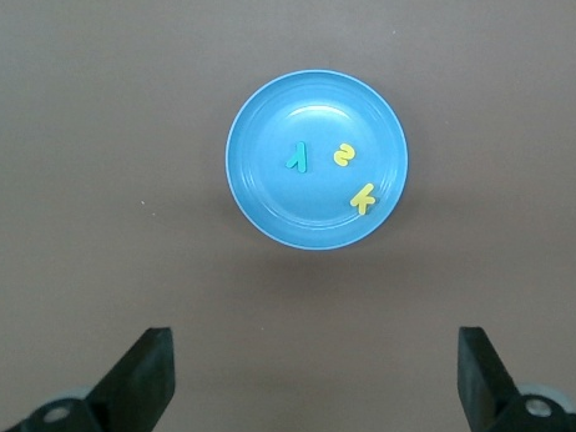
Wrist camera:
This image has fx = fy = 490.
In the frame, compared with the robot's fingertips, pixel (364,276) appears higher.
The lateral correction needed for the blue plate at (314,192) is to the left.
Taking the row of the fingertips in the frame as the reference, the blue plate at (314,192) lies above it.
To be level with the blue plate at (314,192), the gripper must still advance 38.5 cm.
